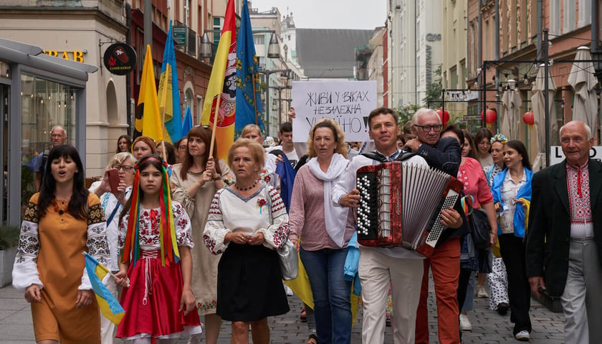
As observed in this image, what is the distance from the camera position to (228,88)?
9.72m

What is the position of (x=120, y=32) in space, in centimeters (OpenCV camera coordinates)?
(-546, -422, 2680)

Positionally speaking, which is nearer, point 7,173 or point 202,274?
point 202,274

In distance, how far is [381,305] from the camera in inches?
258

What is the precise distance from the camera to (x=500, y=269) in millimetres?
10219

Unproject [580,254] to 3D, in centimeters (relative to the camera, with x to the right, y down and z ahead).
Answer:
(197, 58, 622)

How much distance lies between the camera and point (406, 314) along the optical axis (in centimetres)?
666

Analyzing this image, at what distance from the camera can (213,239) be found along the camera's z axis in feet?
21.0

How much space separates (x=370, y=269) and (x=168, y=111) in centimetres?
532

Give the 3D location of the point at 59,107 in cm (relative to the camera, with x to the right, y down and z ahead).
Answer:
(-378, -100, 1387)

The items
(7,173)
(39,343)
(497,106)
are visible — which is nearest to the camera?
(39,343)

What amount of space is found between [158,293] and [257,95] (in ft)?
15.1

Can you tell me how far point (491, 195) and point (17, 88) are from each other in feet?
22.6

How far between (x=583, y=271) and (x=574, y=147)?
2.87 ft

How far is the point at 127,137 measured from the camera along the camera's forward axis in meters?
11.5

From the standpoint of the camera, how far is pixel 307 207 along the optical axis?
730cm

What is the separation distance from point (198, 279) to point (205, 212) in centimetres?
57

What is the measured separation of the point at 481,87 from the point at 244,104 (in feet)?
70.9

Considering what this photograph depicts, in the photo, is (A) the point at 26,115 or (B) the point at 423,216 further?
(A) the point at 26,115

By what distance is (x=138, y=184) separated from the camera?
6.29 metres

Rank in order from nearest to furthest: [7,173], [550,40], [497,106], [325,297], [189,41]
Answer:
1. [325,297]
2. [7,173]
3. [550,40]
4. [497,106]
5. [189,41]

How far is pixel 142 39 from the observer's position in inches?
1202

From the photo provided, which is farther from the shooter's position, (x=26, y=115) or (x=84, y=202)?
(x=26, y=115)
